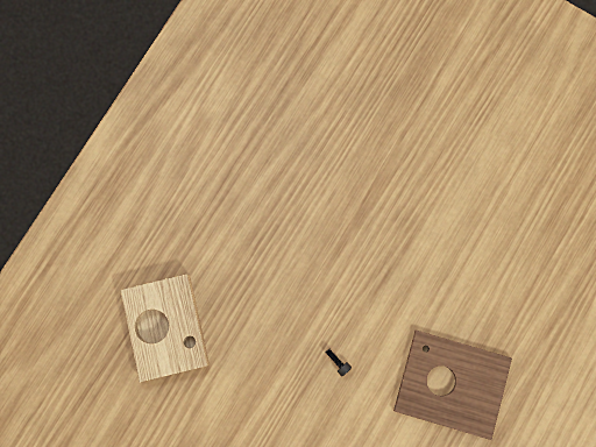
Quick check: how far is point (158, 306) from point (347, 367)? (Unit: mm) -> Around 212 mm
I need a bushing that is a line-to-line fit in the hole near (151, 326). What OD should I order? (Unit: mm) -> Around 37 mm
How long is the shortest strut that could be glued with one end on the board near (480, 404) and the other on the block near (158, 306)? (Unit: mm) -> Around 204 mm
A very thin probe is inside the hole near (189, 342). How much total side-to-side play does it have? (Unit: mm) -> Around 13 mm
